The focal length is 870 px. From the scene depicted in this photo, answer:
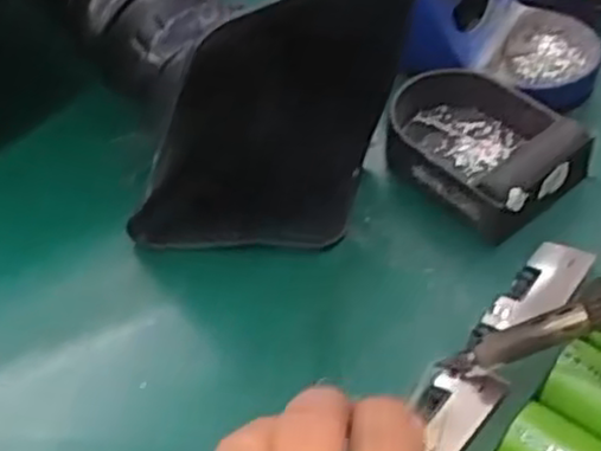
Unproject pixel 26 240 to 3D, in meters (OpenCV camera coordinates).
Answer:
(-0.155, 0.009, 0.485)

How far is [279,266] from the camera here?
0.46 m

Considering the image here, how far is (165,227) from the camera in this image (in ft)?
1.54

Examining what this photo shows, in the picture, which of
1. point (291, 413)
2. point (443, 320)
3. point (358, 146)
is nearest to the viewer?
point (291, 413)

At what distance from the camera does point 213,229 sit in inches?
18.37

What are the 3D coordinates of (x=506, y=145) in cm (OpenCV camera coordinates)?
(11.7, -4.6, 50.0)

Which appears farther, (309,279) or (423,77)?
(423,77)

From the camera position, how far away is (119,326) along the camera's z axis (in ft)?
1.50

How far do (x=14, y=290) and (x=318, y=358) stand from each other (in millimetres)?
170

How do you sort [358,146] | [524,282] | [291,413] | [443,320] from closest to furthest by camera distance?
1. [291,413]
2. [524,282]
3. [443,320]
4. [358,146]

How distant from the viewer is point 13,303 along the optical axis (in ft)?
1.52

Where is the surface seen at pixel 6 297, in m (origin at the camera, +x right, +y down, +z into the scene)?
(-0.160, 0.039, 0.465)

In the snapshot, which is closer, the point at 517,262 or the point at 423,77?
the point at 517,262

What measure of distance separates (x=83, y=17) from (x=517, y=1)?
0.28 metres

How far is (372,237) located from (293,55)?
106 mm

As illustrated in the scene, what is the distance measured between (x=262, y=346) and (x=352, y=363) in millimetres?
46

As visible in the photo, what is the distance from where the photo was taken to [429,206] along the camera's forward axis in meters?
0.47

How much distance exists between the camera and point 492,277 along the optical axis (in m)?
0.45

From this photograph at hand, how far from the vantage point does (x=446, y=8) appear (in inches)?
20.43

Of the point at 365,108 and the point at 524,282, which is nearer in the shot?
the point at 524,282

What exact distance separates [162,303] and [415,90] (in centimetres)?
19.2

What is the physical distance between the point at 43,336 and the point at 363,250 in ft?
0.57

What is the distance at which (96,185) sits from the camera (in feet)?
1.66
